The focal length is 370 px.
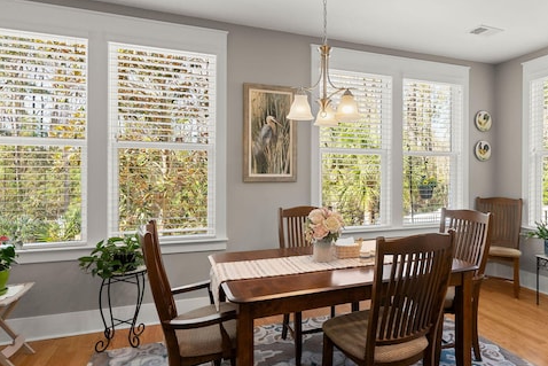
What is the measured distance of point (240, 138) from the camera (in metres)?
3.61

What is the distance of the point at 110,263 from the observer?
2.94m

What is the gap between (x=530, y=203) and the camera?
4144 mm

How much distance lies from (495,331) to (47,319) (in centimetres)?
375

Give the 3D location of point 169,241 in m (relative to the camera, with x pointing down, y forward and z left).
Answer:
(0.53, 3.42, 0.94)

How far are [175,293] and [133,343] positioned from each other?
1134 millimetres

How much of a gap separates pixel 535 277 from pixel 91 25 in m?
5.26

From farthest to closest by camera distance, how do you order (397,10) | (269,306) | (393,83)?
1. (393,83)
2. (397,10)
3. (269,306)

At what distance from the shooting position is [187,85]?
3.50m

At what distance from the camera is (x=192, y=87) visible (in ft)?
11.5

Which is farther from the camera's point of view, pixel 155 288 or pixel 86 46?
pixel 86 46

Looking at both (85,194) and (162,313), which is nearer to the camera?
(162,313)

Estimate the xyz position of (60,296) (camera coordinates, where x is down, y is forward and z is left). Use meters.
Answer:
(0.94, 3.20, 1.75)

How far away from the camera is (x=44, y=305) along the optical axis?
125 inches

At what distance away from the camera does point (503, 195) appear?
4489 millimetres

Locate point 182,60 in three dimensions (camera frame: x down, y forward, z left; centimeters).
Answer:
(-113, 350, 83)

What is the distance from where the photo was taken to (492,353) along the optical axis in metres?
2.58

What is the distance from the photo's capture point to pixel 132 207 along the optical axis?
3394 millimetres

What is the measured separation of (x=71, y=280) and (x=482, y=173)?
15.4ft

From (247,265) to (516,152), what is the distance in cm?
385

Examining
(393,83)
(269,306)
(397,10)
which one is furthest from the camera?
(393,83)

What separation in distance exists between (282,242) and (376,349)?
4.76 feet

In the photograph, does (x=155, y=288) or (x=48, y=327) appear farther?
(x=48, y=327)
